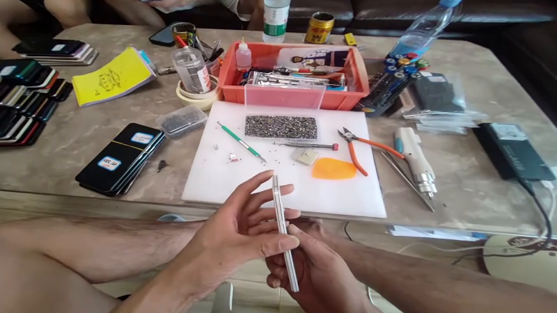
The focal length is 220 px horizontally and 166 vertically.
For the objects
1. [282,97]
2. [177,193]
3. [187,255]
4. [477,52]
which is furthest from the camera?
[477,52]

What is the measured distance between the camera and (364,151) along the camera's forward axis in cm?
42.9

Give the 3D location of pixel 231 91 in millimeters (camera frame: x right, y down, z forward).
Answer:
(-96, -177, 424)

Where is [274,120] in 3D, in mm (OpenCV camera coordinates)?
(-10, -97, 432)

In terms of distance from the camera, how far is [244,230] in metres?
0.273

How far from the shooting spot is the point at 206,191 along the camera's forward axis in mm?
364

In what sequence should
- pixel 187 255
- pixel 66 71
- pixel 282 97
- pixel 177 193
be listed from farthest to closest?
1. pixel 66 71
2. pixel 282 97
3. pixel 177 193
4. pixel 187 255

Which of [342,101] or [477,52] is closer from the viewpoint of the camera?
[342,101]

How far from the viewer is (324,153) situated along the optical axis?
0.414 meters

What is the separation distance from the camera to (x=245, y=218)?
0.876ft

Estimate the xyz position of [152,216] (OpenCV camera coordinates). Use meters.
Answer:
(-0.427, 0.267, 0.719)

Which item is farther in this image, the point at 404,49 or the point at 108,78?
the point at 404,49

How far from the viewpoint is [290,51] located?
48.3 centimetres

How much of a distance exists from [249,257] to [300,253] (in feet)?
0.394

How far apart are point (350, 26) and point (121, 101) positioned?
3.241 feet

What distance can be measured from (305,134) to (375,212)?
0.208m

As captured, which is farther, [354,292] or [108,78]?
[108,78]

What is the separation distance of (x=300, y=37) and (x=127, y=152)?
641 mm

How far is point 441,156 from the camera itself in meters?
0.474

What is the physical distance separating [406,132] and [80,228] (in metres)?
0.618

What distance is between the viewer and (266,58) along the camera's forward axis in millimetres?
491

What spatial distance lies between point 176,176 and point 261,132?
7.63 inches

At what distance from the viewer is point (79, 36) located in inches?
20.43
